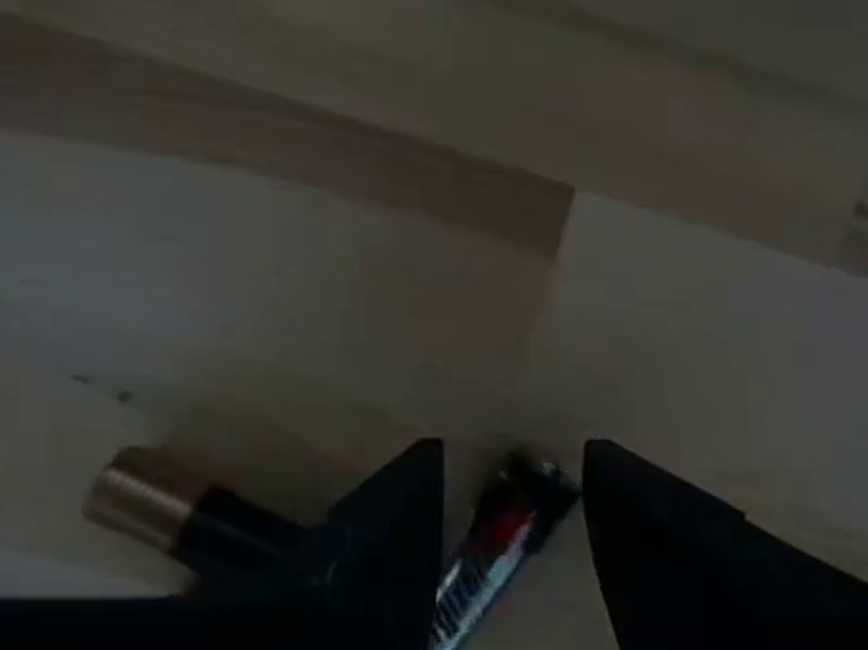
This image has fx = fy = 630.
Q: how should u move the fingers to reach the red-black battery at pixel (487, 550) (side, height, depth)
A: 0.5 cm left, 1.9 cm down and 0.1 cm back, gripper frame.
